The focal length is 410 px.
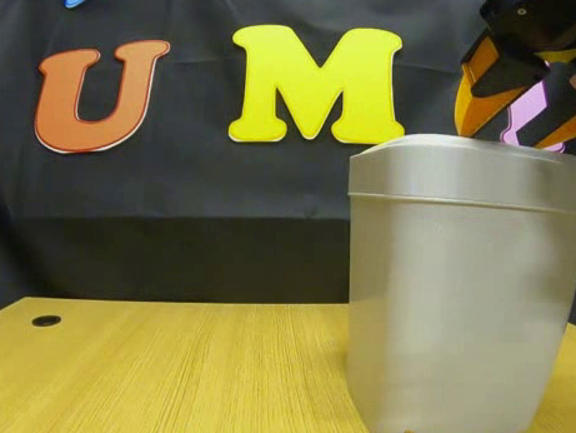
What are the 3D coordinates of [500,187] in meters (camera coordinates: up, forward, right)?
(0.027, 0.238, 0.139)

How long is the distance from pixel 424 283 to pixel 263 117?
1.816 ft

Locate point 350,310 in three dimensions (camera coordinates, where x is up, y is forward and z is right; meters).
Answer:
(-0.106, 0.386, 0.063)

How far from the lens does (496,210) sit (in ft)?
0.789

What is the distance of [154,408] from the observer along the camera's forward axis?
320 millimetres

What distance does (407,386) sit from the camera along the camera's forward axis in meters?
0.259

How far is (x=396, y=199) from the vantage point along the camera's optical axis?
0.259m

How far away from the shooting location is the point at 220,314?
61.2 centimetres

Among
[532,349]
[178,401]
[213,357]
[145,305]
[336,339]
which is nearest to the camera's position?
[532,349]

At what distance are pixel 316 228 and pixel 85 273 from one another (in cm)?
44.4

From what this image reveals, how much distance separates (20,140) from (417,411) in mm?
865

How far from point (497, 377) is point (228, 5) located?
855 millimetres

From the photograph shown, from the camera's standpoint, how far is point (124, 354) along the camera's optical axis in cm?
43.7

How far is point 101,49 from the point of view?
0.721 meters

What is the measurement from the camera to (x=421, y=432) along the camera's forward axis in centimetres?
26.0

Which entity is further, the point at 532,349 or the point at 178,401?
the point at 178,401

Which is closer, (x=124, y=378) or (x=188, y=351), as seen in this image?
(x=124, y=378)
